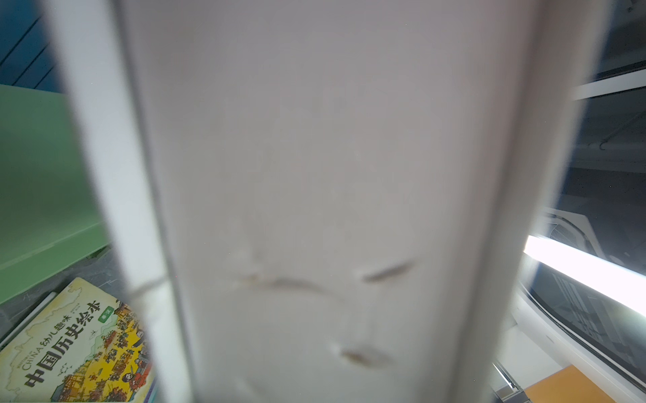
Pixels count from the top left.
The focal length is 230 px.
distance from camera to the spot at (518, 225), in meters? 0.070 m
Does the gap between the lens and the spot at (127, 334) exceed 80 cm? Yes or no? no
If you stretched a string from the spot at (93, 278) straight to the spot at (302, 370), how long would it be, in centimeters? 64.7 cm
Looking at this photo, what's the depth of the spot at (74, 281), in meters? 0.459 m
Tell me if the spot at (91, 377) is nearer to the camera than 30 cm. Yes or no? no
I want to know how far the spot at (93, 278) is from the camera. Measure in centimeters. 49.0 cm
